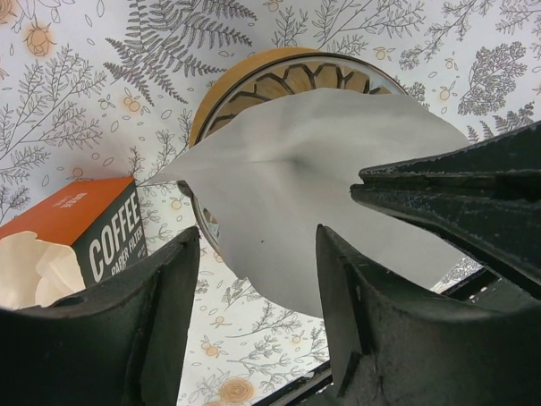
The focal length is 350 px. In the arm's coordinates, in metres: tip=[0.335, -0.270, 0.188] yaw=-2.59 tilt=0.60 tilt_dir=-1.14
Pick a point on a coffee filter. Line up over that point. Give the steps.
Coffee filter: at (291, 181)
Going straight down, the gripper lands at: (255, 238)
Error right in the picture ≈ 0.019 m
Error up in the picture ≈ 0.019 m
Picture right, in the arm's axes = (cos(yaw), sin(yaw)) = (cos(-2.59), sin(-2.59)) = (-0.852, -0.524)
Picture up, in the arm's axes = (-sin(yaw), cos(yaw)) = (0.524, -0.852)
Move = error right × picture right + error up × picture up = 0.019 × (-0.852, -0.524) + 0.019 × (0.524, -0.852) = (-0.006, -0.026) m
Target = tip + move = (0.335, -0.270) + (-0.006, -0.026) = (0.329, -0.296) m
Length of the move = √((-0.006)² + (-0.026)²) = 0.027 m
Lined up before moving (within 0.02 m)? 0.027 ≥ 0.02, so no
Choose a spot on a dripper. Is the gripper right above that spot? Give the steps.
Dripper: at (299, 71)
Going straight down, the gripper lands at: (255, 238)
Error right in the picture ≈ 0.019 m
Error up in the picture ≈ 0.069 m
Picture right, in the arm's axes = (cos(yaw), sin(yaw)) = (cos(-2.59), sin(-2.59)) = (-0.852, -0.524)
Picture up, in the arm's axes = (-sin(yaw), cos(yaw)) = (0.524, -0.852)
Move = error right × picture right + error up × picture up = 0.019 × (-0.852, -0.524) + 0.069 × (0.524, -0.852) = (0.020, -0.069) m
Target = tip + move = (0.335, -0.270) + (0.020, -0.069) = (0.355, -0.339) m
Length of the move = √(0.020² + (-0.069)²) = 0.072 m
Lined up (within 0.02 m)? 0.072 ≥ 0.02, so no
